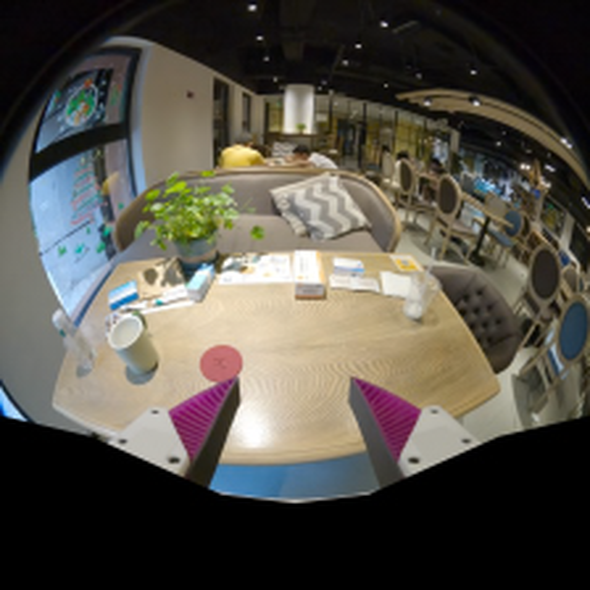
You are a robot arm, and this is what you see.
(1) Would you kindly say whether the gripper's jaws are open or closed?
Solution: They are open.
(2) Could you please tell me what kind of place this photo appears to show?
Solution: It appears to be a café or restaurant seating area.
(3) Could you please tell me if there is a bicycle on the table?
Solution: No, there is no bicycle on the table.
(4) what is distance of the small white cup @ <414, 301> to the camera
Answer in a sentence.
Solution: The z-distance from the camera to the small white cup @ <414, 301> is 52.9 cm.
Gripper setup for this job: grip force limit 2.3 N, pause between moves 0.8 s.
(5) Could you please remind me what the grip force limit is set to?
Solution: The grip force limit is set to 2.3 N.
